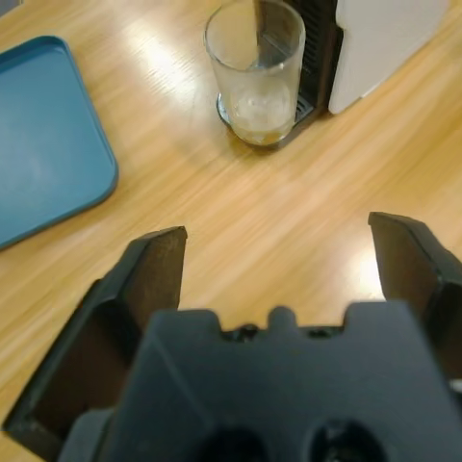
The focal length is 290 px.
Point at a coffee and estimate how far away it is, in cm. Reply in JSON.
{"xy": [260, 113], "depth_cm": 23.7}
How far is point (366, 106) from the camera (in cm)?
31.3
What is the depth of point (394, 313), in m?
0.055
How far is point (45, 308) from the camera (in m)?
0.257
